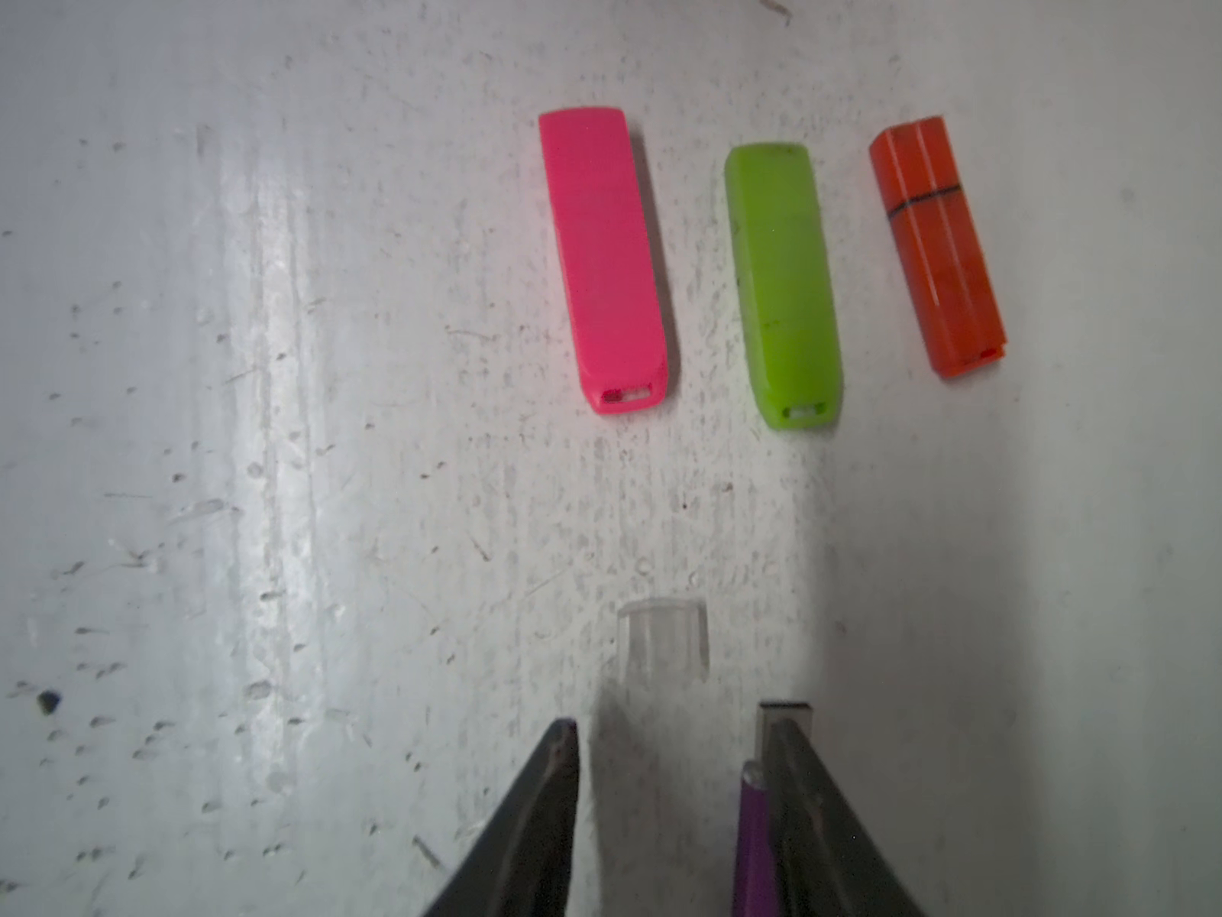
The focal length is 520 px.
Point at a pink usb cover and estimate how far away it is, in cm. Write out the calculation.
Pixel: (583, 135)
Opposite edges: (562, 266), (650, 251)
Size in the image = √((650 − 562)² + (266 − 251)²) = 89 px
Physical size ≈ 1.8 cm
Distance = focal length × physical size ÷ size in the image = 520 × 1.8 ÷ 89 = 10.5 cm
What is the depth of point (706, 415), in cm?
11.6
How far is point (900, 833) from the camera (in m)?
0.122
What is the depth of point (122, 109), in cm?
9.6
